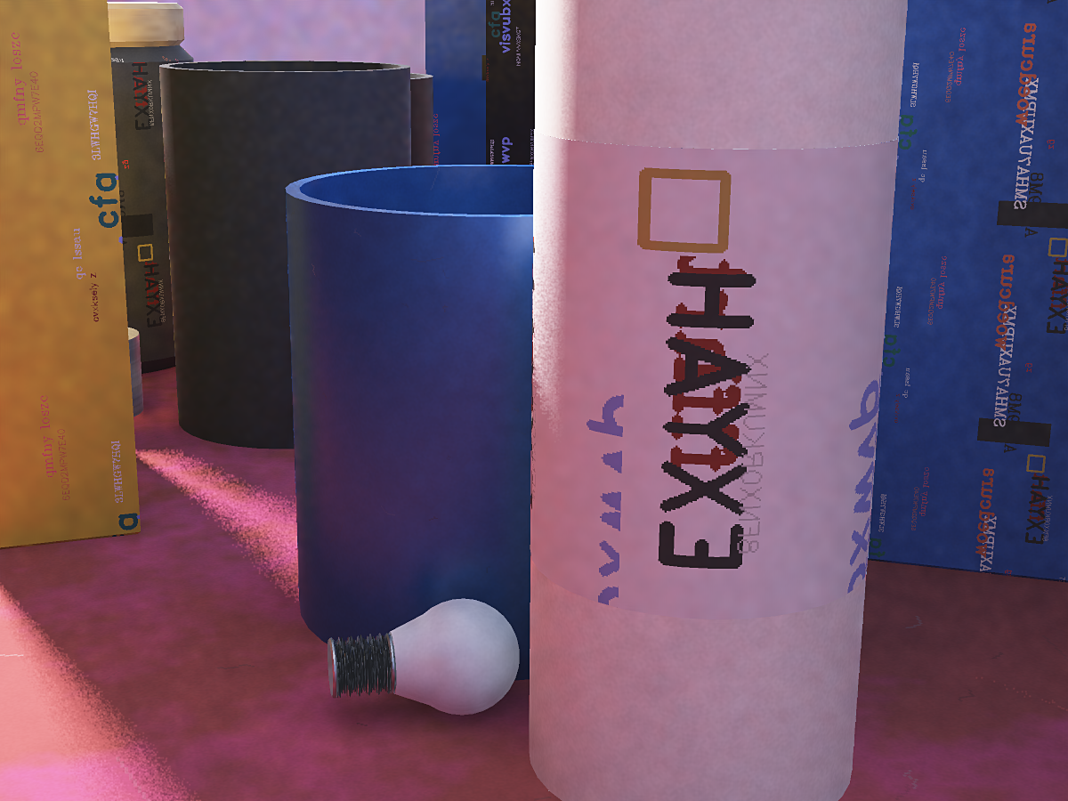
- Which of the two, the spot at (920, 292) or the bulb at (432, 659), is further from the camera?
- Ranking the spot at (920, 292) and the bulb at (432, 659) by depth, the farther comes out as the spot at (920, 292).
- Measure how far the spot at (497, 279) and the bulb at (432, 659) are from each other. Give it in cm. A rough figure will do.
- A string stretched from the spot at (497, 279) to the bulb at (432, 659) would measure 7 centimetres.
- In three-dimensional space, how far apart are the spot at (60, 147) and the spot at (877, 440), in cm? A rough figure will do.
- In the real scene, the spot at (60, 147) and the spot at (877, 440) are separated by 21 centimetres, point to point.
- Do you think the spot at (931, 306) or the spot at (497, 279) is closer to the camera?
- Between the spot at (497, 279) and the spot at (931, 306), the nearer to the camera turns out to be the spot at (497, 279).
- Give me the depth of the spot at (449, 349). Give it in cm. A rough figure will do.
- From the lens, the spot at (449, 349) is about 29 centimetres away.
